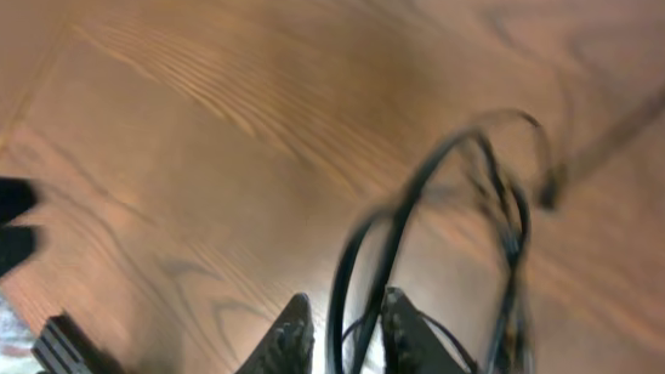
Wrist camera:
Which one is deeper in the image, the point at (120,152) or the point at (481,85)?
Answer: the point at (120,152)
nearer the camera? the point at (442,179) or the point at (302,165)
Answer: the point at (442,179)
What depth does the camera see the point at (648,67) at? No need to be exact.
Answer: 37 cm
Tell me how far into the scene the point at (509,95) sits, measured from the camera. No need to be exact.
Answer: 42 cm
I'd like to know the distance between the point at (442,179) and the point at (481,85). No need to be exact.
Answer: 11 cm
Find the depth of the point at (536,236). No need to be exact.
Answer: 38 cm
